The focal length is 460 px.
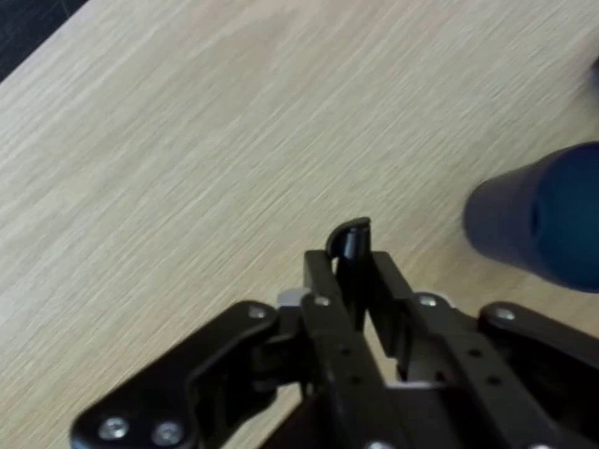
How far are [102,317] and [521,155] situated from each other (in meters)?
0.30

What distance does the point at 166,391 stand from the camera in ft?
0.29

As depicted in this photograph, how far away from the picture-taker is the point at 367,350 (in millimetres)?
99

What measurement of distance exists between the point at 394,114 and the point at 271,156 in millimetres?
87

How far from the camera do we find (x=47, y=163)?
27.8 cm

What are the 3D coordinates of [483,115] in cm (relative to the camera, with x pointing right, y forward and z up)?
(12.3, 31.9, 7.4)

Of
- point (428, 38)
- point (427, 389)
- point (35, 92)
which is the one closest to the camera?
point (427, 389)

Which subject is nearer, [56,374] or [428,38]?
[56,374]

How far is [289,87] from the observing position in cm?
29.9

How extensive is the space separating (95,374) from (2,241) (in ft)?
0.34

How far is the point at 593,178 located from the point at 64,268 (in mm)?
302

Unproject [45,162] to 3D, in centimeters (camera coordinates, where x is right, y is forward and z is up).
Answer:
(-16.0, 27.8, 3.9)

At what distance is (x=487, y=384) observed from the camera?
90 millimetres

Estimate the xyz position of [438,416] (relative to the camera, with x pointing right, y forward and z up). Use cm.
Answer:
(2.7, 8.9, -3.7)

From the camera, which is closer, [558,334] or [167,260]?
[558,334]

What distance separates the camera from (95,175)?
28.3 centimetres

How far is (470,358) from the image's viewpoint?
0.321 ft

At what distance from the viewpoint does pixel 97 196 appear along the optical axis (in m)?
0.28

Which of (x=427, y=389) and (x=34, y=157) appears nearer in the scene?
(x=427, y=389)

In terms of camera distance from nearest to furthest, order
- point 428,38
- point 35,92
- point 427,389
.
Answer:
point 427,389
point 35,92
point 428,38

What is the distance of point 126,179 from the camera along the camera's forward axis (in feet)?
0.94

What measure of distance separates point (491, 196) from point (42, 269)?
0.28m

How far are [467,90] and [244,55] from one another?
15.1cm
